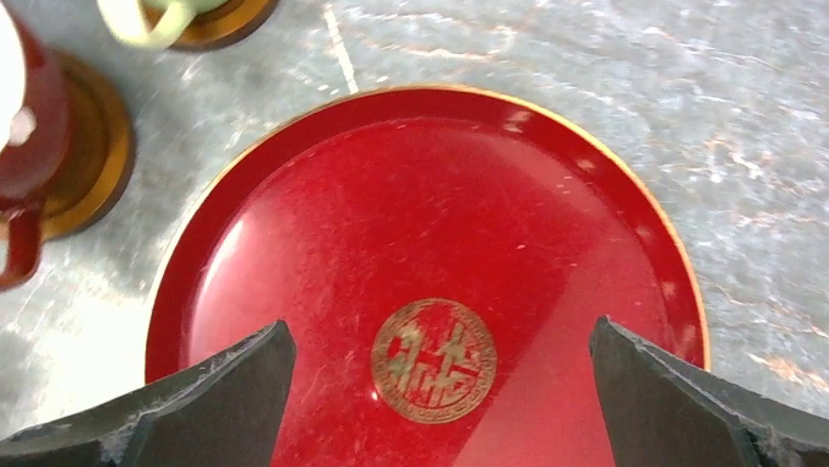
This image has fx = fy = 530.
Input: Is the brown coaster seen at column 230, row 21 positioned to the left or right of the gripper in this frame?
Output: left
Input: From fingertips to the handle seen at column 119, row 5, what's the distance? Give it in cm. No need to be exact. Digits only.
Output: 21
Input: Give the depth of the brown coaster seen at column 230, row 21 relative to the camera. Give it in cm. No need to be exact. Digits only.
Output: 29
